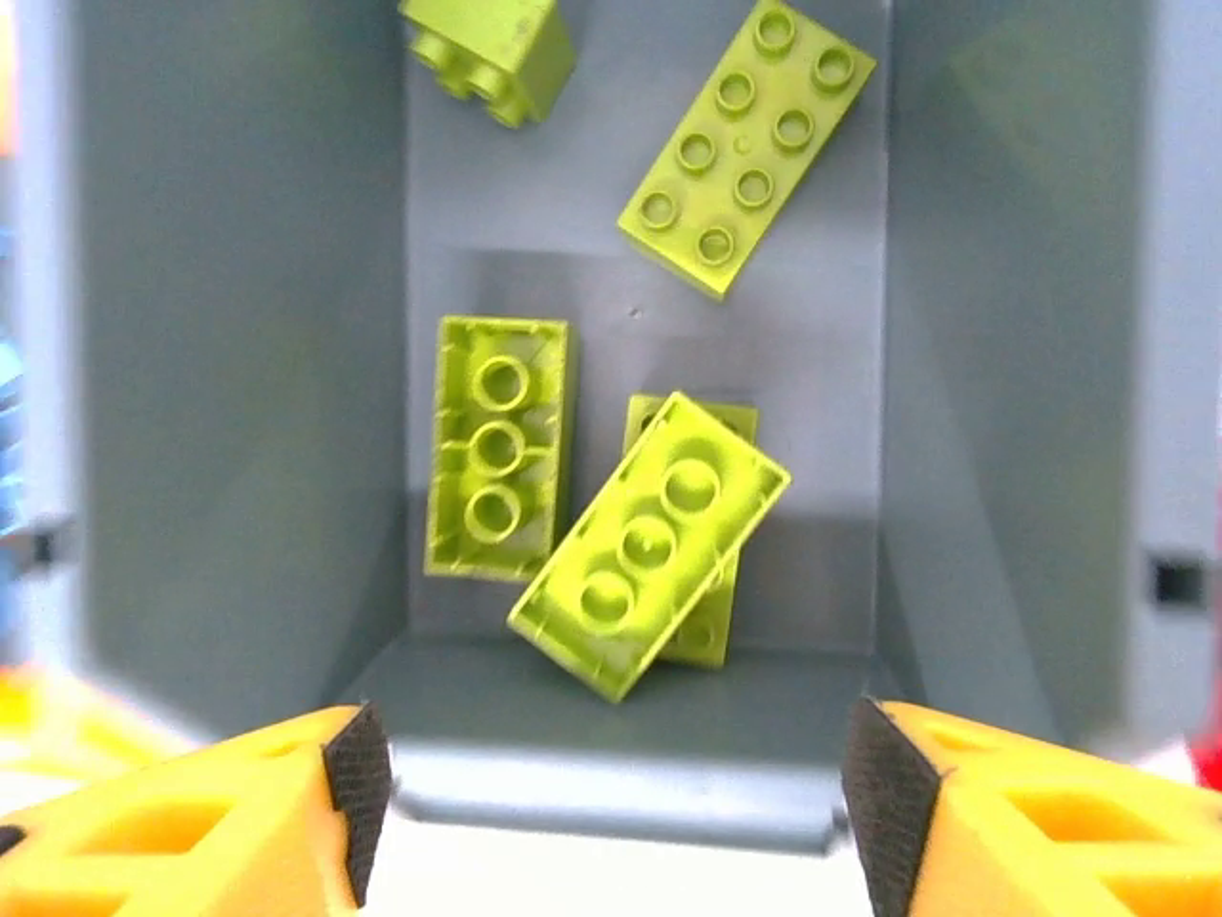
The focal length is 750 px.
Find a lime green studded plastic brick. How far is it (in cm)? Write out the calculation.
Pixel: (787, 81)
Endpoints: (690, 111), (797, 181)
Span in the image = sqrt((797 - 690)^2 + (181 - 111)^2) = 128 px
Actual span: about 3.0 cm
Depth = focal length * actual span / span in the image = 750 * 3.0 / 128 = 17.6 cm
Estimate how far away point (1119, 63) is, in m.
0.088
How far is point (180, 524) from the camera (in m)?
0.128
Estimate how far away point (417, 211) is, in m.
0.208
